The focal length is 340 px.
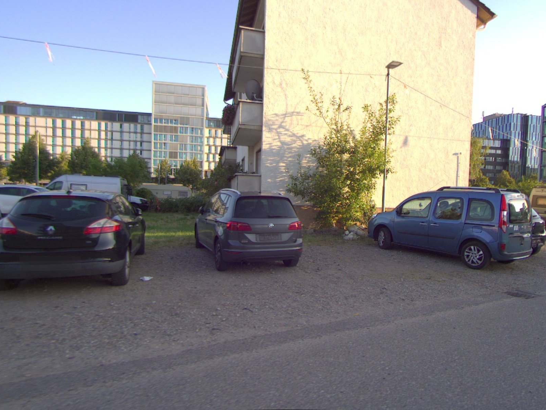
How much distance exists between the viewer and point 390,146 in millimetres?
14513

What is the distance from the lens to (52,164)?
76.9 meters

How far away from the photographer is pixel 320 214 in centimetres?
1335

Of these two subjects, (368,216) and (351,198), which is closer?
(368,216)

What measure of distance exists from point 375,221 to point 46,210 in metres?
8.23

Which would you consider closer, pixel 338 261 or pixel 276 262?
pixel 276 262

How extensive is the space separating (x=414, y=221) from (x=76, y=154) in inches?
3192

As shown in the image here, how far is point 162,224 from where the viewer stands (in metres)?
15.2

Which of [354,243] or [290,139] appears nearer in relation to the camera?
[354,243]

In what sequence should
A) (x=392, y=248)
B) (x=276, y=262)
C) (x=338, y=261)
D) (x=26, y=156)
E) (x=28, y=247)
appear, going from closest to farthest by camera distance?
(x=28, y=247) → (x=276, y=262) → (x=338, y=261) → (x=392, y=248) → (x=26, y=156)

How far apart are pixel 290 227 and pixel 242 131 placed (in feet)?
29.5

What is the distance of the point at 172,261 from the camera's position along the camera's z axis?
23.8 ft

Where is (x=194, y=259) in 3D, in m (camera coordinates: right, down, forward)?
(-1.71, 1.14, 7.48)

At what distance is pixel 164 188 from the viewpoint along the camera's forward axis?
3715cm

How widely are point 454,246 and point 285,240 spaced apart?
447cm

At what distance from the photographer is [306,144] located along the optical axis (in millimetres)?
13774

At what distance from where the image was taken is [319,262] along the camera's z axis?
24.6 feet

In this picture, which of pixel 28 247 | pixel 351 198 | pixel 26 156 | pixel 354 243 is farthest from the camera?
pixel 26 156

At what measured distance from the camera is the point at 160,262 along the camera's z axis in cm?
710

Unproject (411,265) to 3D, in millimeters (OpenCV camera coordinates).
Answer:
(3151, 1316, 7490)

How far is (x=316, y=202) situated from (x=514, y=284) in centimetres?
726

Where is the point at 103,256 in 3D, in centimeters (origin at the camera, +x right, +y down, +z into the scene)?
(-245, 72, 500)

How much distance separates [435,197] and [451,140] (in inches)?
318
